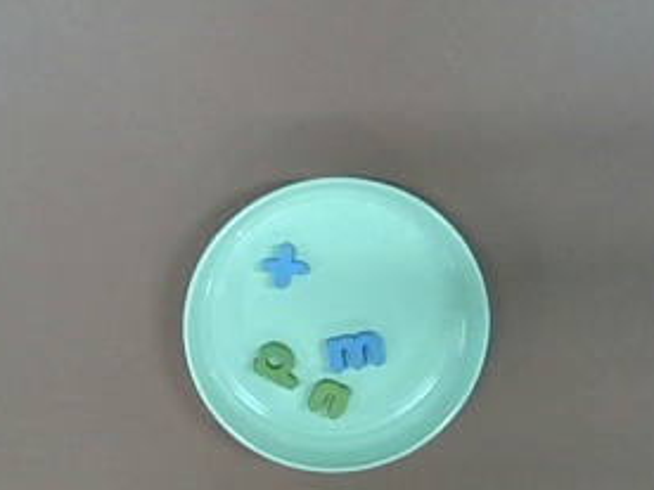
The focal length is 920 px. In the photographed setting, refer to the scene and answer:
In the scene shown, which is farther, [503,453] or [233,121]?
[503,453]

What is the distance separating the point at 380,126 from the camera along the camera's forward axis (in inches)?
24.01

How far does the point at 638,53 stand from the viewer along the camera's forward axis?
618 millimetres

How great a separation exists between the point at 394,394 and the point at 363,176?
0.15m

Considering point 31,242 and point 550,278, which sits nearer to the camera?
point 31,242

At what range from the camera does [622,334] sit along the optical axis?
2.154 feet

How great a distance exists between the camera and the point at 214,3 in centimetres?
58.2

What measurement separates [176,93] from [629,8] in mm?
300

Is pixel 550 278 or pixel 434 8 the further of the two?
pixel 550 278

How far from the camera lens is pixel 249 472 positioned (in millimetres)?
649

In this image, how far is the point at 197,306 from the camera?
59.9 cm

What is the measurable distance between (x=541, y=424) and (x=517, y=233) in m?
0.14

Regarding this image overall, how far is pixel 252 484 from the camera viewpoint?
651 millimetres

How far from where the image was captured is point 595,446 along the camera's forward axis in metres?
0.67

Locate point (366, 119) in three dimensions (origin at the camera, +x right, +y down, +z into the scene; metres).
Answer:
(0.025, -0.083, 0.608)

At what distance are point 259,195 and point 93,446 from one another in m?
0.21

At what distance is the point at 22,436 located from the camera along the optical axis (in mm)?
626

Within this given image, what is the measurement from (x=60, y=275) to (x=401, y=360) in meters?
0.24

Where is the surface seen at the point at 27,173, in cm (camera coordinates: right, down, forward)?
(-19.8, -4.7, 59.0)

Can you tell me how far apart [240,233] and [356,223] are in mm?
77

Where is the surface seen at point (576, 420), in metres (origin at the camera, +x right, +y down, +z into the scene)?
(0.174, 0.122, 0.666)
